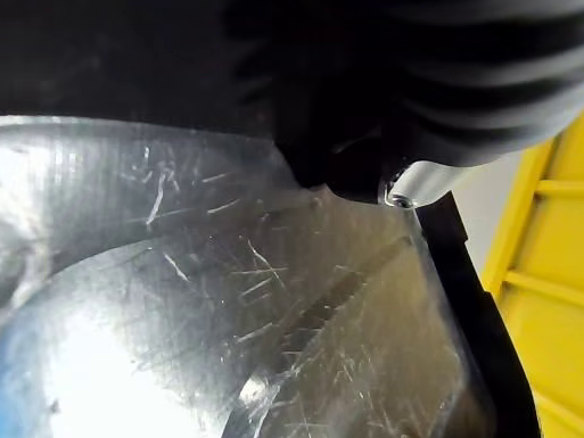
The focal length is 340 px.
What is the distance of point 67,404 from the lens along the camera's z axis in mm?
67

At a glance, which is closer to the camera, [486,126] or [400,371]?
[486,126]

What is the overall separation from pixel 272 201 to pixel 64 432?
72mm

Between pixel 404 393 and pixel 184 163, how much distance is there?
0.11m

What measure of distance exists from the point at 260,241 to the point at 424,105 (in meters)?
0.06

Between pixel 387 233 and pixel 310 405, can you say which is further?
pixel 387 233

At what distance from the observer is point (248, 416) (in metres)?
0.09

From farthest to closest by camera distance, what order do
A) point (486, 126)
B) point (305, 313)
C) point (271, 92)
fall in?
point (305, 313) → point (271, 92) → point (486, 126)

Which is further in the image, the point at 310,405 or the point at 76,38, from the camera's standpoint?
the point at 310,405

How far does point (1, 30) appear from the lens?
5.8cm

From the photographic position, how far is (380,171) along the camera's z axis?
8.7cm

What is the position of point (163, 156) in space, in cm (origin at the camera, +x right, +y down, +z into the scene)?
(-3.2, -1.6, 8.5)

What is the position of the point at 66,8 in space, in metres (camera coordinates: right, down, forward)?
(-0.041, -0.038, 0.061)

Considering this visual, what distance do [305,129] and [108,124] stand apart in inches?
1.83

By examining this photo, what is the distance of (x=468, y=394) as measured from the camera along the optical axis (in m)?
0.14

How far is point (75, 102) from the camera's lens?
0.07 m

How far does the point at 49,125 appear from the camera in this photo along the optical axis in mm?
71

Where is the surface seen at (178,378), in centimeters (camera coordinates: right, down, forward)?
(-2.7, 3.8, 8.1)

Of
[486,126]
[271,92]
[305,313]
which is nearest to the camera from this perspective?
[486,126]

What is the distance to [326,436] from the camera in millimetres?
104

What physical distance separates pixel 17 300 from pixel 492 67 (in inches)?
3.68

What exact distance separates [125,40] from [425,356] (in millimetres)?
141

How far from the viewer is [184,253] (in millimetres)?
88
